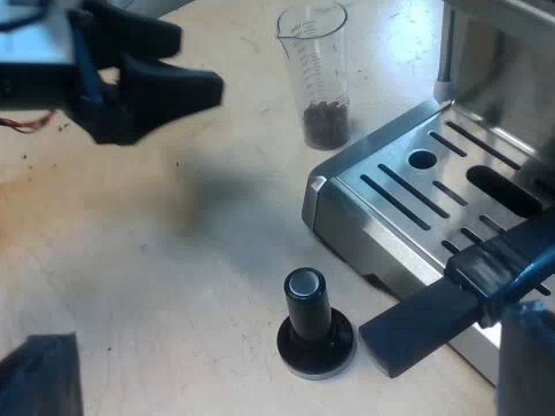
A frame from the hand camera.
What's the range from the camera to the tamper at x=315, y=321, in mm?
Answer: Roughly 419 millimetres from the viewpoint.
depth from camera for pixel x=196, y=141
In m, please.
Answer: I'd estimate 0.617 metres.
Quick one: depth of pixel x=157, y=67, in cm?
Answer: About 42.7 centimetres from the camera.
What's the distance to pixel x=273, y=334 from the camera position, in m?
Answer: Estimated at 0.469 metres.
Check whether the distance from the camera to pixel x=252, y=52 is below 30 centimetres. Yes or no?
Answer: No
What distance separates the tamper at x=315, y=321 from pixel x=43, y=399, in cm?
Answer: Approximately 33.4 centimetres.
